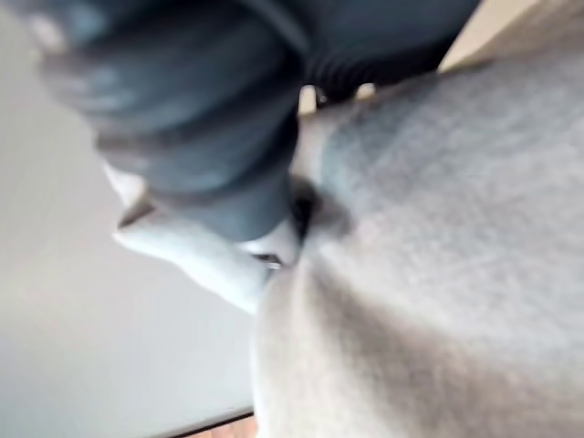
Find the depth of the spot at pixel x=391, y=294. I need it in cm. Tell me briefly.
Close to 7.8 centimetres.
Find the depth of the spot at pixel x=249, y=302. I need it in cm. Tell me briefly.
Close to 11.1 centimetres.
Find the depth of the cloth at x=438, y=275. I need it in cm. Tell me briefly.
Close to 7.0 centimetres.
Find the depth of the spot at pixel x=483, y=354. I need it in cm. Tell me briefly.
Close to 6.5 centimetres.
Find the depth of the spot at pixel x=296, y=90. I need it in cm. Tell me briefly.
Close to 6.6 centimetres.
